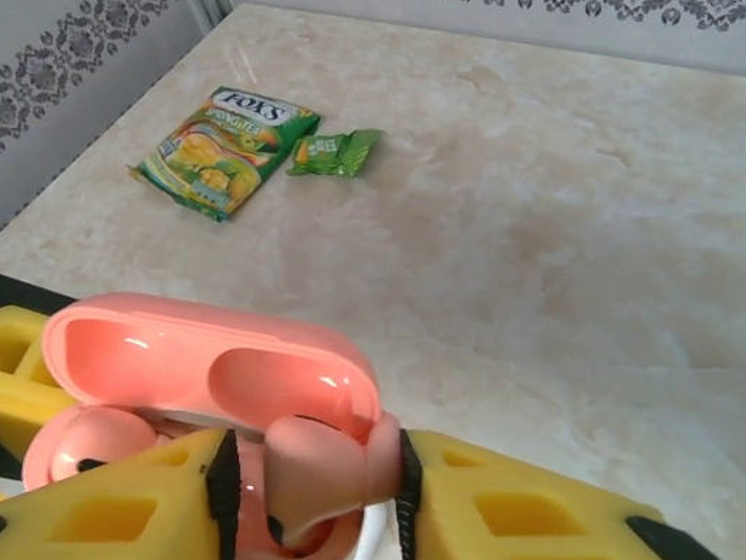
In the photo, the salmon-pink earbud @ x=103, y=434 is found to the left of the gripper.
